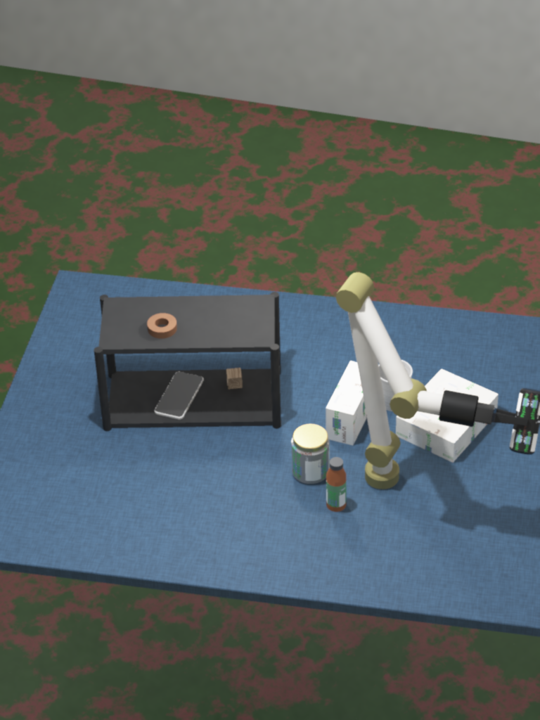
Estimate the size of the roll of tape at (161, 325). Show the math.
Physical size ≈ 6.4 cm
Edge pixels: (148, 327), (176, 324)
Size in pixels = √((176 − 148)² + (327 − 324)²) = 28 px
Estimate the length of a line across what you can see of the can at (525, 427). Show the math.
Physical size ≈ 13.6 cm
Edge pixels: (521, 453), (533, 389)
Size in pixels = √((533 − 521)² + (453 − 389)²) = 65 px
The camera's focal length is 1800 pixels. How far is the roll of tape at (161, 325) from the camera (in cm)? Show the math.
Depth = focal length × physical size / size in pixels = 1800 × 6.4 / 28 = 411.4 cm
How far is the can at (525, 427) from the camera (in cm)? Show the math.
Depth = focal length × physical size / size in pixels = 1800 × 13.6 / 65 = 376.6 cm
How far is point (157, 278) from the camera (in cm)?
602.3
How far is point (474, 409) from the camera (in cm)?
376.5
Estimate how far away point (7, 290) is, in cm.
599.2
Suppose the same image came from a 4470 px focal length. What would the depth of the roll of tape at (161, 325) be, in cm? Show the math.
Depth = focal length × physical size / size in pixels = 4470 × 6.4 / 28 = 1021.7 cm
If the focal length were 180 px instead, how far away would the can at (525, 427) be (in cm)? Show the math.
Depth = focal length × physical size / size in pixels = 180 × 13.6 / 65 = 37.7 cm
